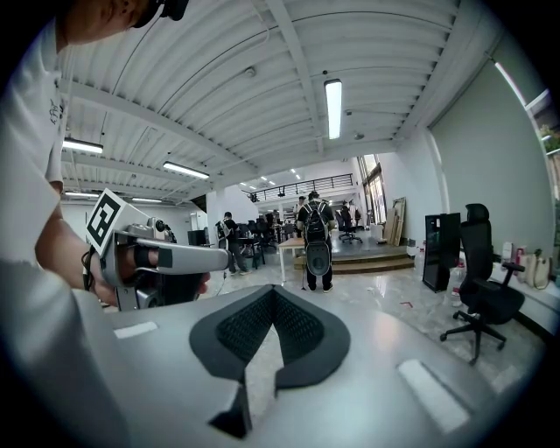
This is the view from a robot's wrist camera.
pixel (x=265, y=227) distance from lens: 4.5 meters
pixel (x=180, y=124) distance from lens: 1.5 meters
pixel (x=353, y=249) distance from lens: 3.2 meters
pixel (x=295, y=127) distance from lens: 2.2 meters
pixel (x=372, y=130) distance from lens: 2.2 meters
